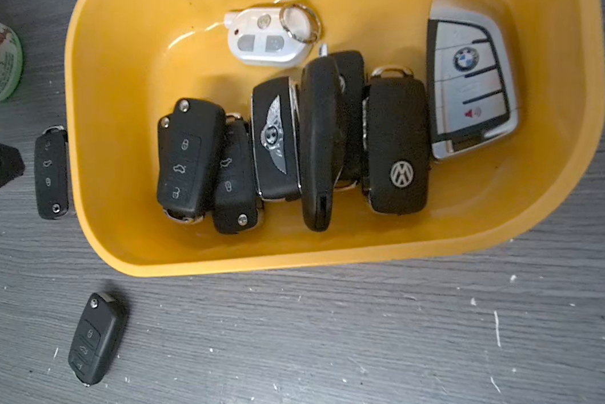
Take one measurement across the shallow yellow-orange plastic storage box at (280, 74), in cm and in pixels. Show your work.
Physical size ≈ 25.0 cm
Edge pixels: (65, 90), (603, 51)
Size in the image = √((603 − 65)² + (90 − 51)²) = 539 px
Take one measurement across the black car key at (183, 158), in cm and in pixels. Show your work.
Physical size ≈ 3.7 cm
Edge pixels: (159, 156), (218, 163)
Size in the image = √((218 − 159)² + (163 − 156)²) = 59 px
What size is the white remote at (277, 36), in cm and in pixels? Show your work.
Physical size ≈ 5.7 cm
Edge pixels: (228, 40), (320, 33)
Size in the image = √((320 − 228)² + (40 − 33)²) = 92 px
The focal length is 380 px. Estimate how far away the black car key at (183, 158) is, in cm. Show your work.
Depth = focal length × physical size ÷ size in the image = 380 × 3.7 ÷ 59 = 23.8 cm
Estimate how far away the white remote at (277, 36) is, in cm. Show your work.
Depth = focal length × physical size ÷ size in the image = 380 × 5.7 ÷ 92 = 23.5 cm
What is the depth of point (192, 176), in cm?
22.5
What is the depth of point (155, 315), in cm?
28.7
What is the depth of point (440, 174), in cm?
20.1
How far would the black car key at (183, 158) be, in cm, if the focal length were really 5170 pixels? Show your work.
Depth = focal length × physical size ÷ size in the image = 5170 × 3.7 ÷ 59 = 324.2 cm
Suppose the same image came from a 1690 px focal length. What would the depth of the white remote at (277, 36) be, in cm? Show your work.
Depth = focal length × physical size ÷ size in the image = 1690 × 5.7 ÷ 92 = 104.7 cm
